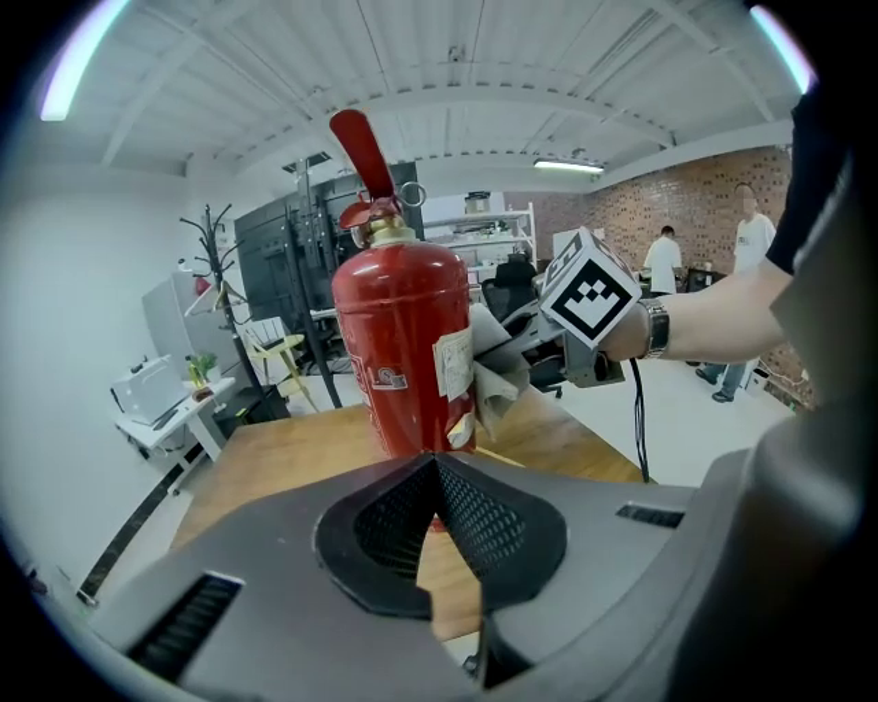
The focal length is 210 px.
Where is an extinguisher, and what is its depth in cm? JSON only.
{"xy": [401, 294], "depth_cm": 14.1}
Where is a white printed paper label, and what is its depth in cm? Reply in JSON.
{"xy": [453, 351], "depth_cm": 16.9}
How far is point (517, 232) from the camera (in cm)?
313.6
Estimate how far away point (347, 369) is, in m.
1.135
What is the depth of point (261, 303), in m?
1.057
